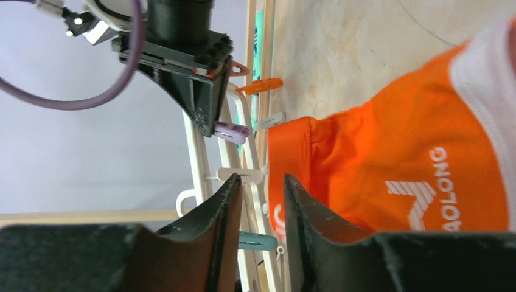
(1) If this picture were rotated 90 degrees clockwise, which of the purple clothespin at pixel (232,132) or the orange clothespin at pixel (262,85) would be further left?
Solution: the purple clothespin
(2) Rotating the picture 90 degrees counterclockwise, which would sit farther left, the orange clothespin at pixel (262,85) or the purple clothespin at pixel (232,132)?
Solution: the orange clothespin
